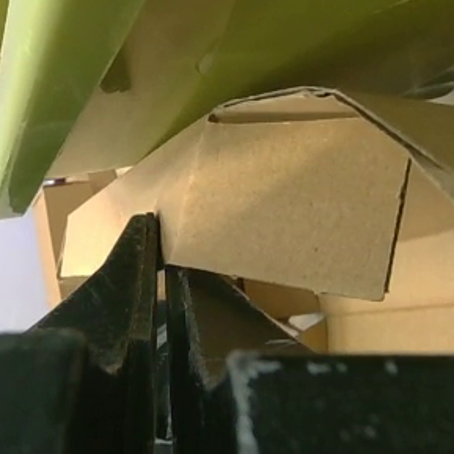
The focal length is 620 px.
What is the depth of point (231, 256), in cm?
10.8
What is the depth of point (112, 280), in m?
0.10
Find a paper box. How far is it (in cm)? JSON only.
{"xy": [280, 189], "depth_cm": 10.9}
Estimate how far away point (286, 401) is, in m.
0.03
